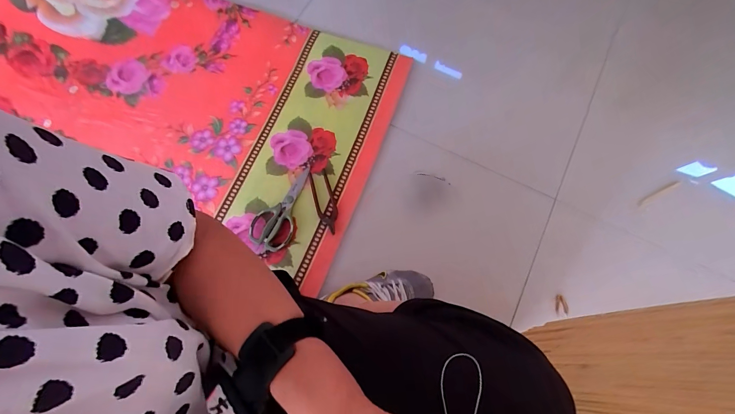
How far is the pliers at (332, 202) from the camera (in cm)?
78.7
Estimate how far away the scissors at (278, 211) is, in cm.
77.7
